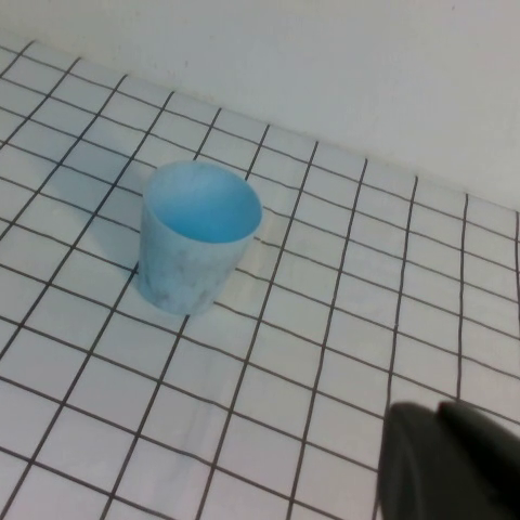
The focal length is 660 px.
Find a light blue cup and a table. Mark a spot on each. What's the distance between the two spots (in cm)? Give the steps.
Light blue cup: pixel (194, 243), depth ≈ 38.6 cm
Table: pixel (43, 359), depth ≈ 41.2 cm
Gap across the image ≈ 11.8 cm
Depth gap = 41.2 - 38.6 = 2.6 cm
Distance = √(gap across the image² + depth gap²) = √(11.8² + 2.6²) = 12.1 cm
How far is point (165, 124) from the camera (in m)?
0.604
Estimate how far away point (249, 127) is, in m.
0.625
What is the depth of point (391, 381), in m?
0.459
